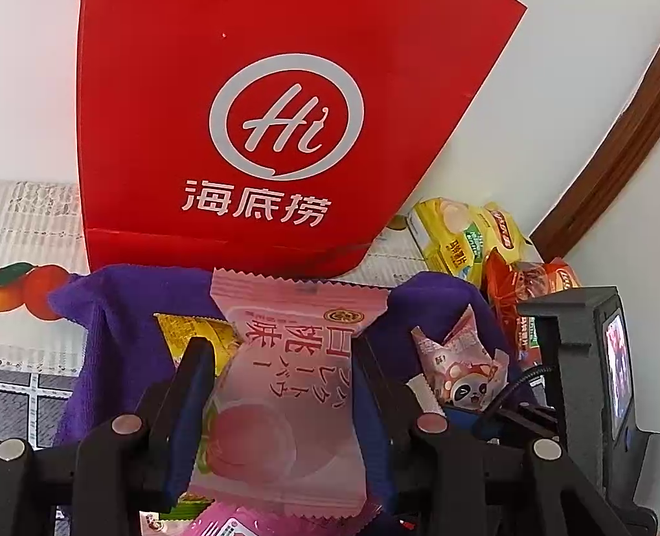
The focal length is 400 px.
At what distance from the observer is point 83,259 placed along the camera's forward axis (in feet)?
0.87

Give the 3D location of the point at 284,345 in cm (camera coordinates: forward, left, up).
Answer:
(10.8, 1.2, -2.1)

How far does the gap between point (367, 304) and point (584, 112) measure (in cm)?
53.4

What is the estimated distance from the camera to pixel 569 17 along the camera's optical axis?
0.32 m

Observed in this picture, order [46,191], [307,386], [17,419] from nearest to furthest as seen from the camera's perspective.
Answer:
[307,386]
[17,419]
[46,191]

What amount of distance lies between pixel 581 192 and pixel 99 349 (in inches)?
27.56

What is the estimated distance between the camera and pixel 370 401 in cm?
9.2

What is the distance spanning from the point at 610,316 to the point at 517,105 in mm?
370

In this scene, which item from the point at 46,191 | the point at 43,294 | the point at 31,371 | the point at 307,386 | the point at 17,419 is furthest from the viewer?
the point at 46,191

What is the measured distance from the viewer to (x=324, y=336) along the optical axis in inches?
4.46

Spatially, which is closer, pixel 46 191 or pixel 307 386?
pixel 307 386

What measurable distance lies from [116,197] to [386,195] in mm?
180

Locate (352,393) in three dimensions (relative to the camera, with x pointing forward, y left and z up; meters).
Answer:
(0.106, -0.007, -0.035)

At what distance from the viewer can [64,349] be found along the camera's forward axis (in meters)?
0.22

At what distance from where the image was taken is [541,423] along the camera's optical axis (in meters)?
0.21

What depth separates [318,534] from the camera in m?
0.17

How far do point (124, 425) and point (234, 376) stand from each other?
3.6 cm

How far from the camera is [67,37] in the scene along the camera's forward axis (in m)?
0.21

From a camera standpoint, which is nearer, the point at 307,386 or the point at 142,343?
the point at 307,386

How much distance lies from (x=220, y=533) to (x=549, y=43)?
20.38 inches

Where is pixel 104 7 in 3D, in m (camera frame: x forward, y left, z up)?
(0.120, 0.092, 0.110)

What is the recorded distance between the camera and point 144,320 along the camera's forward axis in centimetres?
24.1

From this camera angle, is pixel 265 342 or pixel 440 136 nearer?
pixel 265 342
